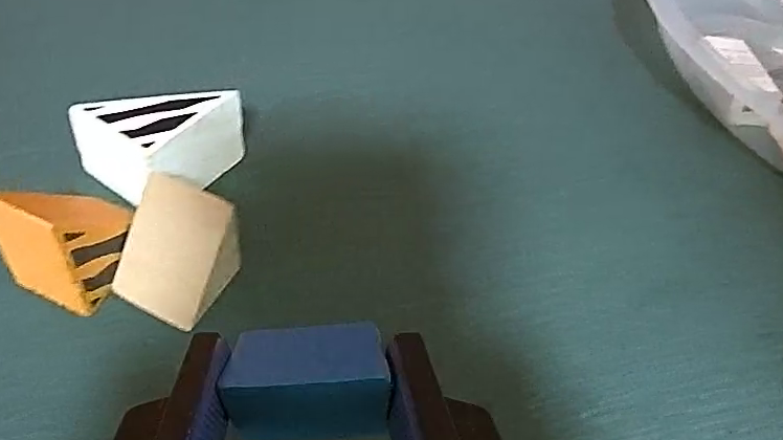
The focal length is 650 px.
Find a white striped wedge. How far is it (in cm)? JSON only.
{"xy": [163, 133], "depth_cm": 19.2}
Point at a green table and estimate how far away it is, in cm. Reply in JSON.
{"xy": [467, 34], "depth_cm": 29.7}
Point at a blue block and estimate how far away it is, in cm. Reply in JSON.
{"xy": [305, 379], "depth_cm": 10.6}
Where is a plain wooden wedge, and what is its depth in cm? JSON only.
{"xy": [179, 248], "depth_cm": 17.7}
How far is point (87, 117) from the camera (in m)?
0.20
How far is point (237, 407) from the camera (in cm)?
10.7
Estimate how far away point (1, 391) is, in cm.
15.8
